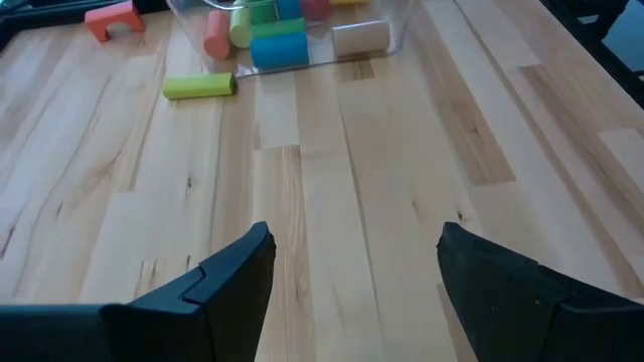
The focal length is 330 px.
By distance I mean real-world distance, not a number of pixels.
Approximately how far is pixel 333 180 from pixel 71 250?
22.6cm

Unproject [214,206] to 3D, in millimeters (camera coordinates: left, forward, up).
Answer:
(95, 280, -19)

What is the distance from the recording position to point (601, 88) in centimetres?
31.6

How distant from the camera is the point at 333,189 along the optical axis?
0.915 ft

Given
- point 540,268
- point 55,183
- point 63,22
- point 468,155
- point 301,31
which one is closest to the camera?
point 540,268

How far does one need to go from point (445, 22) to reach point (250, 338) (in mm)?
433

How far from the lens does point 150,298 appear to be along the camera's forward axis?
60mm

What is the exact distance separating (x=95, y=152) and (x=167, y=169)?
8.9 centimetres

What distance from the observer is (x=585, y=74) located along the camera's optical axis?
329 mm

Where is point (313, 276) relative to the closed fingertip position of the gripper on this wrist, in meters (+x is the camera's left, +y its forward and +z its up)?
(0.019, 0.129, -0.048)

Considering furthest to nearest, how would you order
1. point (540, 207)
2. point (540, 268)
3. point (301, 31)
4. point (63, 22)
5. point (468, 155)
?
1. point (63, 22)
2. point (301, 31)
3. point (468, 155)
4. point (540, 207)
5. point (540, 268)

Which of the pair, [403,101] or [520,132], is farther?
[403,101]

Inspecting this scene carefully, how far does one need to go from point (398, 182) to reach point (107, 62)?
403mm

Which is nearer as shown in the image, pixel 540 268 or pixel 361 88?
pixel 540 268

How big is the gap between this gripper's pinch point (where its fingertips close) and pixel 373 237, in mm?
146

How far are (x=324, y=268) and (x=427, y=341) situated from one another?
0.273 feet

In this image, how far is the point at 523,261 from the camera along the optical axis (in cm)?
7.5

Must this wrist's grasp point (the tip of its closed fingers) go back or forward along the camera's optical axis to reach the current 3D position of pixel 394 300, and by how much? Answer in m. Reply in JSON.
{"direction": "forward", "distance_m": 0.115}

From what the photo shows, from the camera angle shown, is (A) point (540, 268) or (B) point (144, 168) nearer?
(A) point (540, 268)

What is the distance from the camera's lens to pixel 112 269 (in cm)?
25.5

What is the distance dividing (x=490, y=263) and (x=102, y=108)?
424mm

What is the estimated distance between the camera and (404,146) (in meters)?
0.298

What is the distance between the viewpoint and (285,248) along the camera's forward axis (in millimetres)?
252

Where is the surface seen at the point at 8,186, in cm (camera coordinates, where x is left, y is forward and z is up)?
(30.7, 31.2, -0.2)

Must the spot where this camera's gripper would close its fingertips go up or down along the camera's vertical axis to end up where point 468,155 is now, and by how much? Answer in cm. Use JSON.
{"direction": "up", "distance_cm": 4.5}

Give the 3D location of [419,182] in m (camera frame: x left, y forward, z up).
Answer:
(-0.079, 0.275, 0.001)

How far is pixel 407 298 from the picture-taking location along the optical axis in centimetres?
22.4
